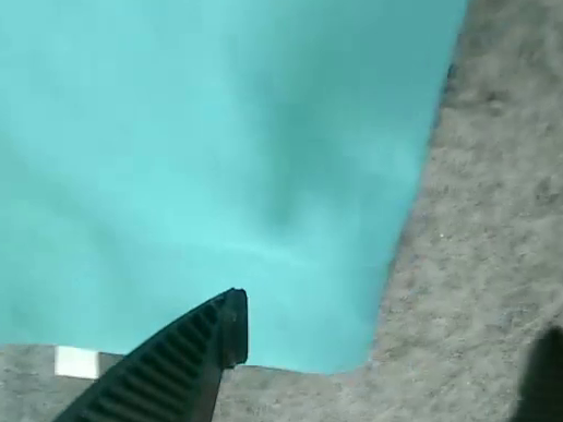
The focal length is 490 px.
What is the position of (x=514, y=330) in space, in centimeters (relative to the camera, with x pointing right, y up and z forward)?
(9.5, -4.9, 19.9)

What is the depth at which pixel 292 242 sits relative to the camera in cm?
17.4

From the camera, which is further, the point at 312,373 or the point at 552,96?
the point at 312,373

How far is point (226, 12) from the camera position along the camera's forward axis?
5.38 inches

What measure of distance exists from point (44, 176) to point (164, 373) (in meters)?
0.09

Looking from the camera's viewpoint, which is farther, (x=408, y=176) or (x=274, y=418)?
(x=274, y=418)

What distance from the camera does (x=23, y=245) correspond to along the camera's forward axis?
0.17m

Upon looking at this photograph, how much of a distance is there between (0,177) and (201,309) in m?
0.09

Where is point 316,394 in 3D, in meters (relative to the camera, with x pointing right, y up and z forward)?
(0.016, -0.081, 0.215)

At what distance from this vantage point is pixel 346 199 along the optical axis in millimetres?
166

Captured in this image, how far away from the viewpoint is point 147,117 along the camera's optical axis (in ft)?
0.49

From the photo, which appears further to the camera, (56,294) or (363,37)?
(56,294)

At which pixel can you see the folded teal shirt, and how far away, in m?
(176,128), 0.153 m

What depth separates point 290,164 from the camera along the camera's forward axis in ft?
0.52

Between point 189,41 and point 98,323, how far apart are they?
11.4cm

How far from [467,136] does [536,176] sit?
0.03 metres

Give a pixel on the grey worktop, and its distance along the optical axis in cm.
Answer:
(535,182), 16.6 cm

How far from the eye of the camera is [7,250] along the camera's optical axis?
0.567ft

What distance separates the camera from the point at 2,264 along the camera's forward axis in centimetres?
17.6
